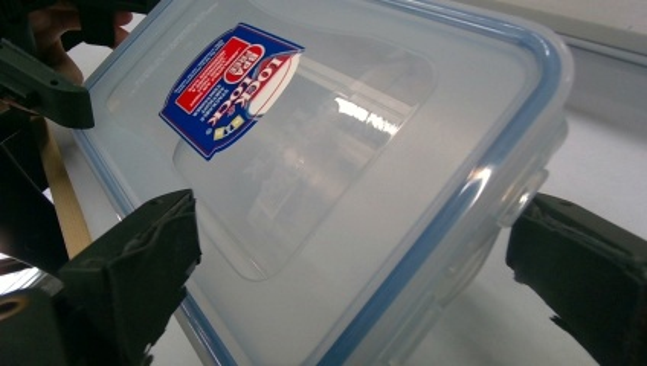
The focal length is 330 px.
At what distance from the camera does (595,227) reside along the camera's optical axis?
0.069 meters

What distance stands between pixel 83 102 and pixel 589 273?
0.587 feet

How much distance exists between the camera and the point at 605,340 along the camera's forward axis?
0.064 meters

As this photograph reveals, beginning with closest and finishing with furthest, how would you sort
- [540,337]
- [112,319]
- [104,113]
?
[112,319] → [540,337] → [104,113]

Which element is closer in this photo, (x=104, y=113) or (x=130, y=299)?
(x=130, y=299)

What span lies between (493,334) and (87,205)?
25.5cm

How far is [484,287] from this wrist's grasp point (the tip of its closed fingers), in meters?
0.070

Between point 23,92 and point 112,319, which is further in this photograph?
point 23,92

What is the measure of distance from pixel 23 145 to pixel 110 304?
39.9cm

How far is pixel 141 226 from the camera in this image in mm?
68

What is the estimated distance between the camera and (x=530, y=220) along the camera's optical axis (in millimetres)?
76

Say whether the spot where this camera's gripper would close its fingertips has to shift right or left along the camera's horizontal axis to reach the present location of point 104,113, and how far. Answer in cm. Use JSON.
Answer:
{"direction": "left", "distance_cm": 12.2}

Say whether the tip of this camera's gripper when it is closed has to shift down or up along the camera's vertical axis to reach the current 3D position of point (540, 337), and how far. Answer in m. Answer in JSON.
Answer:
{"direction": "down", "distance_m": 0.050}

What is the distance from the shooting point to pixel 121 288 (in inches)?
2.30

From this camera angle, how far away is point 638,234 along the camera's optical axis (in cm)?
12.6

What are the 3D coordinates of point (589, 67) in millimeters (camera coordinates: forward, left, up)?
(166, -134, 58)

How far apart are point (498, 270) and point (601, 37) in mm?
127

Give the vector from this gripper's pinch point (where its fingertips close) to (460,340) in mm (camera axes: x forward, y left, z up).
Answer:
(14, -44, -54)

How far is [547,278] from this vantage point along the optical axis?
74 millimetres

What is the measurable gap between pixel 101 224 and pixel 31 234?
28.1 cm

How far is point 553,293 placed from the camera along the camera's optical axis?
73 mm

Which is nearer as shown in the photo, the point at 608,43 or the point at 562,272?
the point at 562,272

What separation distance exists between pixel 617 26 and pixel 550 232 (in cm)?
14.7

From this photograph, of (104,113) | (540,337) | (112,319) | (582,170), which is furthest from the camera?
(104,113)

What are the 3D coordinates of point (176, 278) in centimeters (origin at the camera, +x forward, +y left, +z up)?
(7.2, 3.2, -2.1)

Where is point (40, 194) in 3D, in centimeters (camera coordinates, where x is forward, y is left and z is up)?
(39.9, 34.3, -1.4)

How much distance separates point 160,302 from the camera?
67 millimetres
